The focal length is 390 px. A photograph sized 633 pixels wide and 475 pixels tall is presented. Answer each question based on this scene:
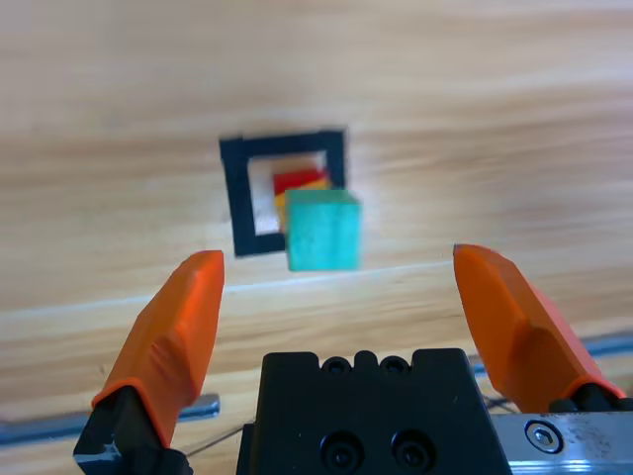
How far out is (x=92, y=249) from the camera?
32.3 cm

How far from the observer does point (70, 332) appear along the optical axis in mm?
344

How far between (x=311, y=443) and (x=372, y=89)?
0.296m

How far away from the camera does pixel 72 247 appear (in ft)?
1.051

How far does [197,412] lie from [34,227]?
0.219m

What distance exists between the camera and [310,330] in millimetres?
376

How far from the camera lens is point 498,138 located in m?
0.339

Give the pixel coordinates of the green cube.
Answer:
(323,231)

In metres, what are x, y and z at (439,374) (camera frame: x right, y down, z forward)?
(0.024, 0.026, 0.075)

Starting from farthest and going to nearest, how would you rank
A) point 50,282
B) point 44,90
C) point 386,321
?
point 386,321 → point 50,282 → point 44,90

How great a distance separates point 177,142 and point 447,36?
0.754ft

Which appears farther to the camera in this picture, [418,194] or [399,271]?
[399,271]

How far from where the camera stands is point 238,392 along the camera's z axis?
0.388 metres

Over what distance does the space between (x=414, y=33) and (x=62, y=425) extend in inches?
18.27

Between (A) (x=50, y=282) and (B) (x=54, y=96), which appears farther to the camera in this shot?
(A) (x=50, y=282)

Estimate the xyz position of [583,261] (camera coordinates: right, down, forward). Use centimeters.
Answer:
(27.4, 2.2, 39.5)

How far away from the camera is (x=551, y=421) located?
0.237 feet

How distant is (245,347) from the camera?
37.3 cm
